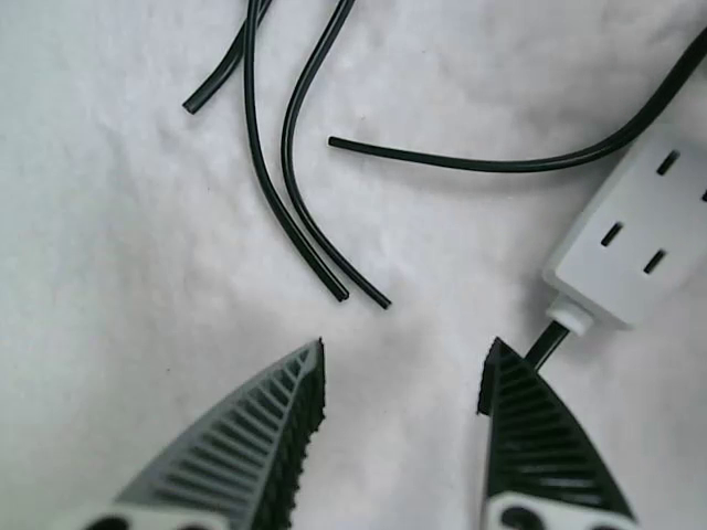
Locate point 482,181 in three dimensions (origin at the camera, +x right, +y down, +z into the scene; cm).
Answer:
(3.9, -2.6, 15.4)

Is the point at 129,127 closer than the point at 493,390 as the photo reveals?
No

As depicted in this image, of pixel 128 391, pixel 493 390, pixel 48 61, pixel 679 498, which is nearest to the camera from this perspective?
pixel 493 390

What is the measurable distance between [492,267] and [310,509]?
95 mm

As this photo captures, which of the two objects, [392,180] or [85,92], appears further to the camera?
[85,92]

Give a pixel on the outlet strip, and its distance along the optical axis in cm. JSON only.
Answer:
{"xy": [642, 232], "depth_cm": 12.3}

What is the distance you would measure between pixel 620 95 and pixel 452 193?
0.181ft

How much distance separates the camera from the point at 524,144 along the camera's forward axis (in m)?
0.152

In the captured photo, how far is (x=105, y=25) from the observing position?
0.193m

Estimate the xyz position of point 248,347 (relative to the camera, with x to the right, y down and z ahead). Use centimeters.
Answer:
(-3.6, 2.8, 16.9)

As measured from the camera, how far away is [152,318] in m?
0.179

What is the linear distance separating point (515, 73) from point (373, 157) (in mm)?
50

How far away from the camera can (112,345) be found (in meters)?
0.182

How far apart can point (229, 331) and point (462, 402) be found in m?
0.080

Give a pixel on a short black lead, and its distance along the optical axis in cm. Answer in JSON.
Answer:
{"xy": [549, 341], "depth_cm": 13.8}

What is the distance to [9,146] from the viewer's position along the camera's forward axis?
201 millimetres

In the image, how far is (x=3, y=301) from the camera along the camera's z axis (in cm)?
19.6

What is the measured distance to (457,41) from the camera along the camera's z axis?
159mm

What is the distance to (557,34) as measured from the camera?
0.152 metres
